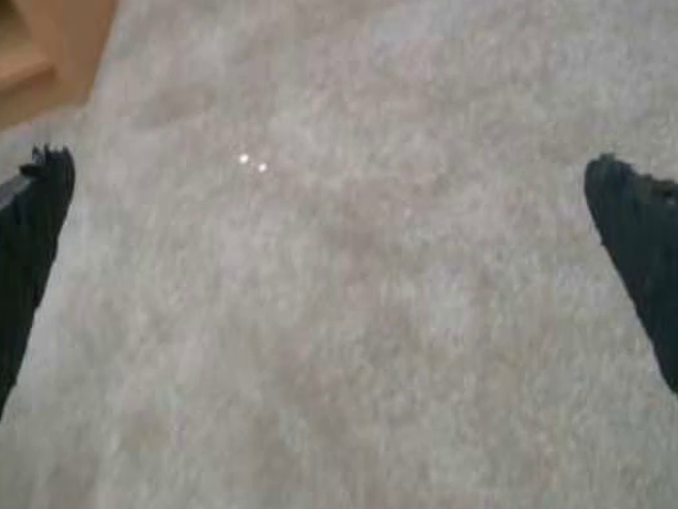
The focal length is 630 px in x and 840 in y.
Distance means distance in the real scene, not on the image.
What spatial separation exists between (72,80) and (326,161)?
40.5cm

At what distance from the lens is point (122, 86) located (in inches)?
31.97

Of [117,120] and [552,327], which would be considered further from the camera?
[117,120]

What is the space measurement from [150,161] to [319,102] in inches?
8.19

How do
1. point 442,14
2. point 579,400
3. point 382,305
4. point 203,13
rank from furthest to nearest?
point 203,13 > point 442,14 > point 382,305 > point 579,400

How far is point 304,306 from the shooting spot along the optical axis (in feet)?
1.800

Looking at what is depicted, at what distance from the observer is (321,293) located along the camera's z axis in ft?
1.800

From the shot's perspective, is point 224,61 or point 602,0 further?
point 224,61

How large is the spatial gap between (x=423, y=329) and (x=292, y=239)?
14.8cm

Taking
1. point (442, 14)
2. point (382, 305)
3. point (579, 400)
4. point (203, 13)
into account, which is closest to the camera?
point (579, 400)

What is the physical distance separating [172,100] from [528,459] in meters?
0.521

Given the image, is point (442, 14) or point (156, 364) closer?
point (156, 364)

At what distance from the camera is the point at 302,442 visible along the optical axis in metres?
0.488

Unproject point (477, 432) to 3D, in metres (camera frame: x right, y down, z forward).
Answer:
(0.093, 0.091, 0.453)

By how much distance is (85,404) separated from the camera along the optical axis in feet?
1.876

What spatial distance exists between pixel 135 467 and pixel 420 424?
0.238 meters

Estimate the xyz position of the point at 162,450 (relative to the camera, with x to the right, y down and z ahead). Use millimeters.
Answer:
(-148, 122, 524)

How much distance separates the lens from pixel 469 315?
0.495 m

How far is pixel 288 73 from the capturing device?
0.708 m

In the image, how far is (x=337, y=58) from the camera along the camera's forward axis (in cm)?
69.3

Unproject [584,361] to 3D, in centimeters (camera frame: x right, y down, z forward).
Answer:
(16.7, 5.4, 45.3)

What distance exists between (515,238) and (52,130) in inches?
24.37

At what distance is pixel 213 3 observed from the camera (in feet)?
2.744
